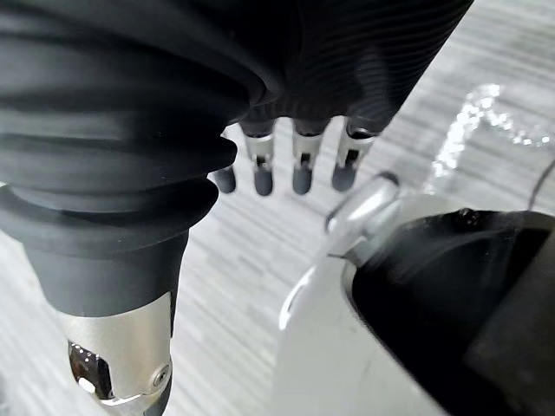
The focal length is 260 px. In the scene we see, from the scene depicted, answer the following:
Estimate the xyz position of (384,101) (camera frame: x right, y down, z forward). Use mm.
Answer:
(40, -41, 92)

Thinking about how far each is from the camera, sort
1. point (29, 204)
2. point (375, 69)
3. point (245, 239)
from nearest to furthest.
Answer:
point (29, 204) < point (375, 69) < point (245, 239)

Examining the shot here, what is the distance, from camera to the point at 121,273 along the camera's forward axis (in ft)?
0.213

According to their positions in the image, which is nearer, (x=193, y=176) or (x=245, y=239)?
(x=193, y=176)

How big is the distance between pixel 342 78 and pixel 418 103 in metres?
0.568

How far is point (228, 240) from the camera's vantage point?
0.729 m

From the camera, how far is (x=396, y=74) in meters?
0.077

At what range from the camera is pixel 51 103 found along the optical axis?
0.043m

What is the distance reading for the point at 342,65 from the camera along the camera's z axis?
0.072 m

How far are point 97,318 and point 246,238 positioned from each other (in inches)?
25.23

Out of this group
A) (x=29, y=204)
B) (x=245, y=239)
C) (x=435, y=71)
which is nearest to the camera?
(x=29, y=204)

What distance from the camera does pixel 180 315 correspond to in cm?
81.6

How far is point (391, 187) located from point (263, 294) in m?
0.412

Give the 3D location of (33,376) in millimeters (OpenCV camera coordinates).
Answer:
(-1068, 710, 1160)

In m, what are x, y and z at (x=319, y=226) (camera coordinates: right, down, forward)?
(0.117, 0.018, 0.626)

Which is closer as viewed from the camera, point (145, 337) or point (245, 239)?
point (145, 337)

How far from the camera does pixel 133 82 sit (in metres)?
0.043

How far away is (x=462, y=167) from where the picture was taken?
505mm

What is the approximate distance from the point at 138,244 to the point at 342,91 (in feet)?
0.246

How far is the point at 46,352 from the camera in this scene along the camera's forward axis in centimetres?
109.5

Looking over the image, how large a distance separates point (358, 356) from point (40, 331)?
145.1 centimetres

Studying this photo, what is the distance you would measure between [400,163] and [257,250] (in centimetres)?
39.3
